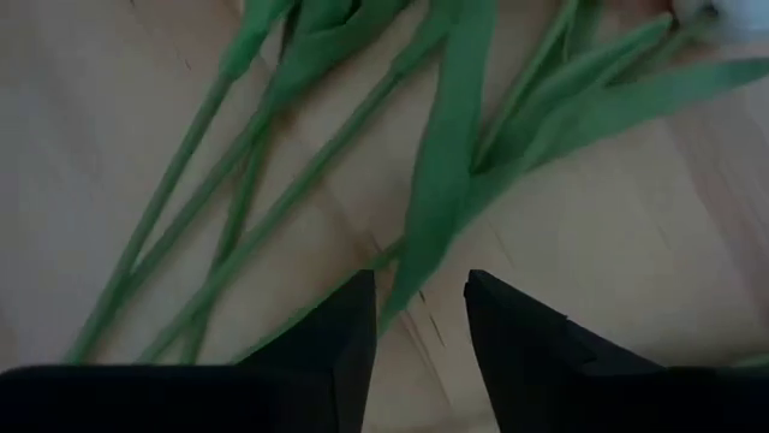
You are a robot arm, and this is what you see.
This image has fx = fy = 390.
Input: Is the gripper's aim off the stems seen at [445, 206] by no more than 0.03 m?
Output: Yes.
Input: How far away along the pointing direction is the stems seen at [445, 206] from the gripper fingertips? Use metres. Round it.
Output: ~0.02 m.
